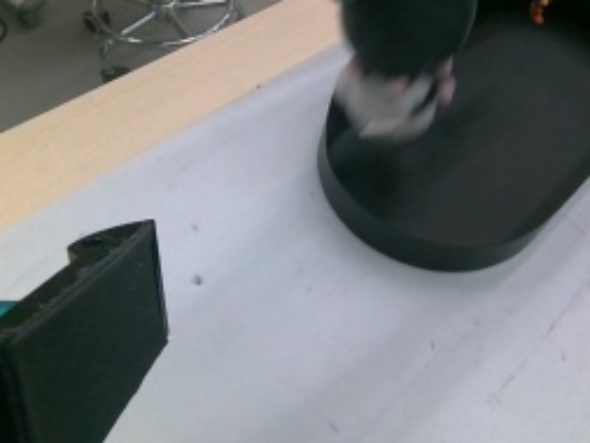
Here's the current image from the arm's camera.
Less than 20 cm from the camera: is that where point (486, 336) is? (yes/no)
no
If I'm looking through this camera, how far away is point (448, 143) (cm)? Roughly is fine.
roughly 33 cm
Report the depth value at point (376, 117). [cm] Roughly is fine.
roughly 29 cm
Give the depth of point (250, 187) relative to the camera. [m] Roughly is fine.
roughly 0.31 m
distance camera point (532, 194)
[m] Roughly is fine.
roughly 0.31 m
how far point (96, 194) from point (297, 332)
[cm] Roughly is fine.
roughly 14 cm
